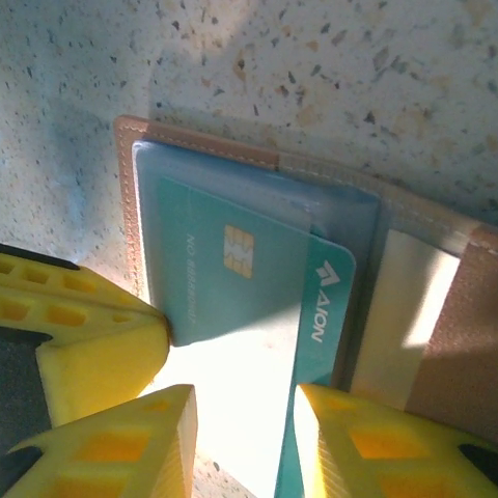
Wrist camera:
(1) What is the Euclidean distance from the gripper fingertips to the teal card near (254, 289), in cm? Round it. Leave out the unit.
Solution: 3
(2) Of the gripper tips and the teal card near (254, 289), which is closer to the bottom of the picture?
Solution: the gripper tips
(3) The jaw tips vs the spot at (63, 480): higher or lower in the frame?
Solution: higher
